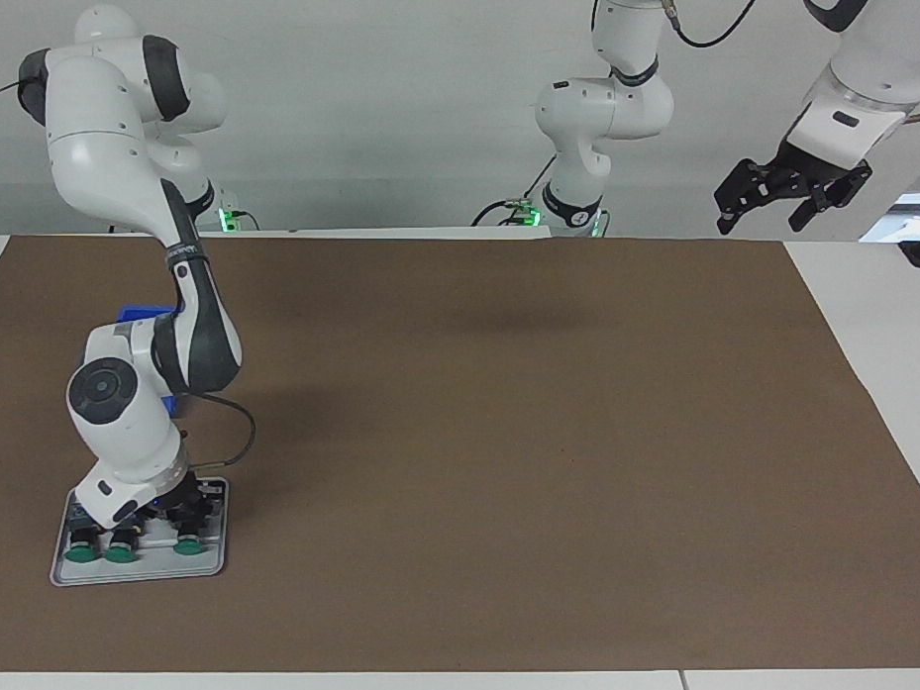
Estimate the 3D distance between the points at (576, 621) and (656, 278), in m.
0.683
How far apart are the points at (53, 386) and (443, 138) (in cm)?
125.8
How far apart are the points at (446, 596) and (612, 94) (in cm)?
90.8
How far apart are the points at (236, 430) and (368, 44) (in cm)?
109.3
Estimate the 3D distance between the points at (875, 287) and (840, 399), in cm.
32.8
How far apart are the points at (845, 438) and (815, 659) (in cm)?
38.1
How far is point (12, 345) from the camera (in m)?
1.070
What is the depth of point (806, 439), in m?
0.993
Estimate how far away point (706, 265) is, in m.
1.212
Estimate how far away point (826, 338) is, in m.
1.116
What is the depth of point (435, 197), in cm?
195.6
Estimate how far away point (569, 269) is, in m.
1.196
